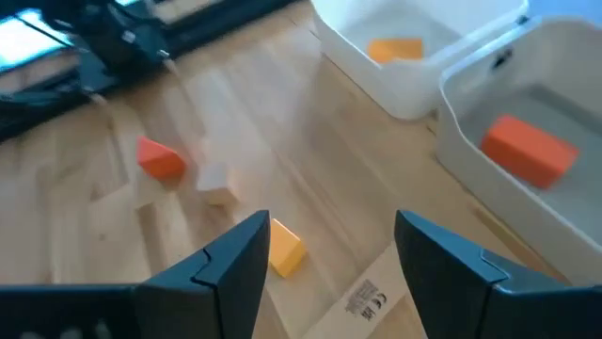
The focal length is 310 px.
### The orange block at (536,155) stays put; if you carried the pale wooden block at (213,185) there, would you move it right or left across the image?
right

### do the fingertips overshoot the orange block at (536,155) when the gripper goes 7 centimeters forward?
no

